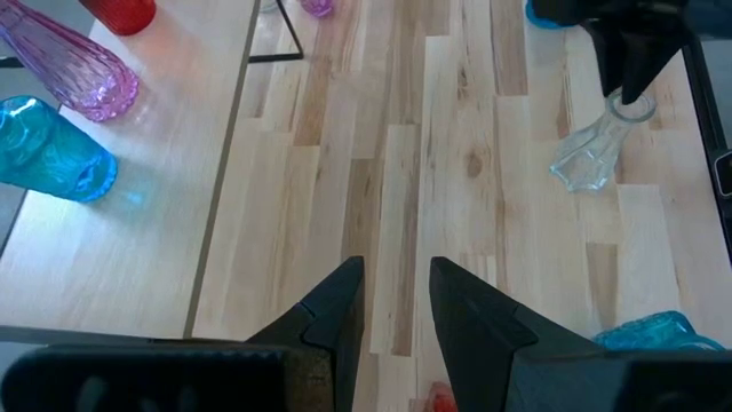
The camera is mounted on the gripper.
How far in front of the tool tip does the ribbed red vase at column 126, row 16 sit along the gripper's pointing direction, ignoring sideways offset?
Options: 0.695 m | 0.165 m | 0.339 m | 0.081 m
0.339 m
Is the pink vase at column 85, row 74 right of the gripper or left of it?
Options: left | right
left
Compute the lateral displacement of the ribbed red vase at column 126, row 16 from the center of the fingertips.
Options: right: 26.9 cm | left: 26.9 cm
left: 26.9 cm
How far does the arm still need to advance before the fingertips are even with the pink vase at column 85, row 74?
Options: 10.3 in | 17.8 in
10.3 in
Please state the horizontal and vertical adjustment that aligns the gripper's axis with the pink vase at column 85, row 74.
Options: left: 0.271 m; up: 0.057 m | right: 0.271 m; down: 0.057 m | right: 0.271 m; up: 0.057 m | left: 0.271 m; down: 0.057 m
left: 0.271 m; up: 0.057 m
